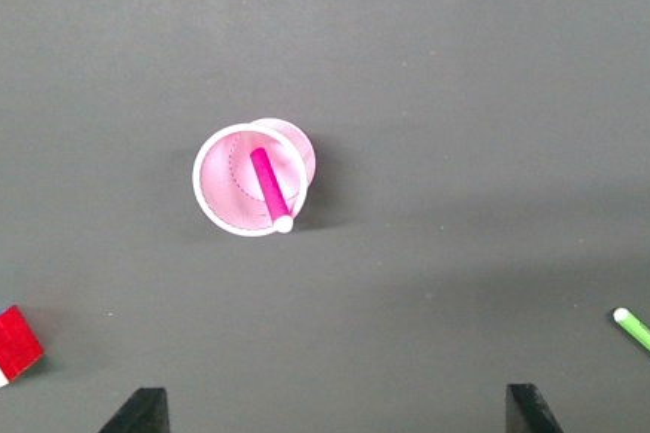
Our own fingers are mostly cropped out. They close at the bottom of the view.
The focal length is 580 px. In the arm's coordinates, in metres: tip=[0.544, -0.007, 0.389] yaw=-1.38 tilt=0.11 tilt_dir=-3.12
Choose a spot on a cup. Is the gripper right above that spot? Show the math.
Cup: at (216, 195)
Where the gripper would land: (373, 190)
Gap right in the image ≈ -0.130 m
Gap up in the image ≈ 0.010 m
Image right, in the arm's axes = (cos(yaw), sin(yaw)) = (cos(-1.38), sin(-1.38)) = (0.190, -0.982)
Image up, in the arm's axes = (-sin(yaw), cos(yaw)) = (0.982, 0.190)
Move = gap right × image right + gap up × image up = -0.130 × (0.190, -0.982) + 0.010 × (0.982, 0.190) = (-0.015, 0.130) m
Target = tip + move = (0.544, -0.007) + (-0.015, 0.130) = (0.529, 0.123) m
Distance to move = √((-0.015)² + 0.130²) = 0.131 m
Lined up (within 0.02 m)? 0.131 ≥ 0.02, so no
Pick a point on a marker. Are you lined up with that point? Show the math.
Marker: at (269, 185)
Where the gripper would land: (373, 190)
Gap right in the image ≈ -0.080 m
Gap up in the image ≈ 0.022 m
Image right, in the arm's axes = (cos(yaw), sin(yaw)) = (cos(-1.38), sin(-1.38)) = (0.190, -0.982)
Image up, in the arm's axes = (-sin(yaw), cos(yaw)) = (0.982, 0.190)
Move = gap right × image right + gap up × image up = -0.080 × (0.190, -0.982) + 0.022 × (0.982, 0.190) = (0.006, 0.083) m
Target = tip + move = (0.544, -0.007) + (0.006, 0.083) = (0.550, 0.076) m
Distance to move = √(0.006² + 0.083²) = 0.083 m
Lined up (within 0.02 m)? 0.083 ≥ 0.02, so no
